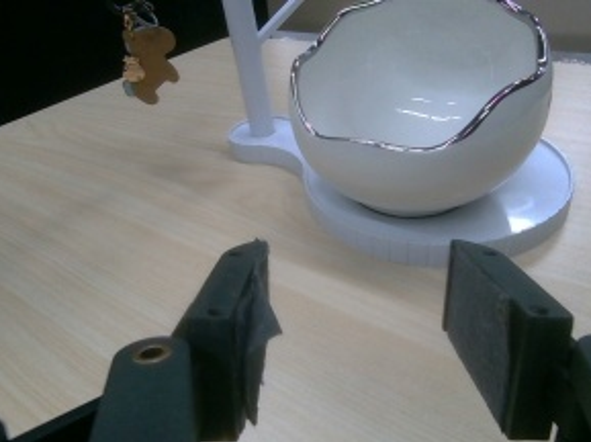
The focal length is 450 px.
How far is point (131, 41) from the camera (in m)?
0.31
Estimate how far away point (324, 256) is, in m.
0.25
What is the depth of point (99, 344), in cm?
21.7
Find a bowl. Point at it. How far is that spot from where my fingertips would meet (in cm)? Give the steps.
Where the fingertips would meet: at (353, 271), depth ~ 11.2 cm
Bowl: at (422, 74), depth ~ 27.8 cm
Forward = object depth - fingertip depth = 27.8 - 11.2 = 16.6 cm
Right of the fingertips ~ 5.6 cm
Down from the fingertips ~ -11.3 cm
Total distance = sqrt(forward**2 + right**2 + down**2) = sqrt(16.6**2 + 5.6**2 + (-11.3)**2) = 20.8 cm
